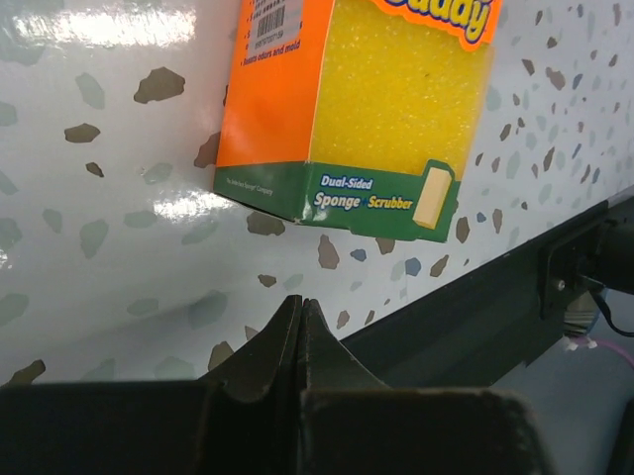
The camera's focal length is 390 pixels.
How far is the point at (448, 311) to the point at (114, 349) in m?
0.206
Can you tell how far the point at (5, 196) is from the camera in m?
0.121
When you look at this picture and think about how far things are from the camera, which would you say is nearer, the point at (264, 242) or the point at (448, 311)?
point at (264, 242)
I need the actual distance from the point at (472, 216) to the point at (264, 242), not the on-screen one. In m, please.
0.156
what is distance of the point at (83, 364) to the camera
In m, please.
0.146
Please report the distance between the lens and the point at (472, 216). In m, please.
0.264
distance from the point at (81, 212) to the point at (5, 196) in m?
0.021
